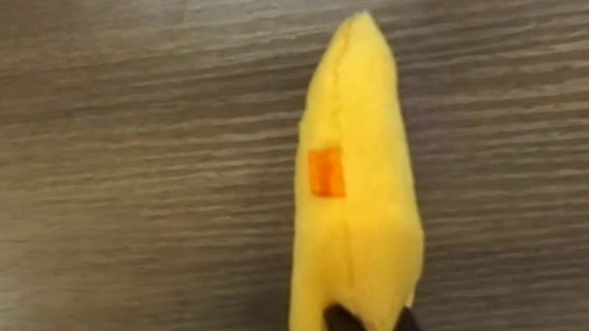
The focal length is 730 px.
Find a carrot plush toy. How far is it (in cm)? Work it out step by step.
Pixel: (359, 233)
Opposite edges: (355, 315), (367, 13)
Apparent size = √((367 - 355)² + (315 - 13)²) = 302 px
Physical size ≈ 6.9 cm
Depth = focal length × physical size / apparent size = 730 × 6.9 / 302 = 16.7 cm
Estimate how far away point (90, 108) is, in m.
0.213
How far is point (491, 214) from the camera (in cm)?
20.5
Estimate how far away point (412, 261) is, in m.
0.160
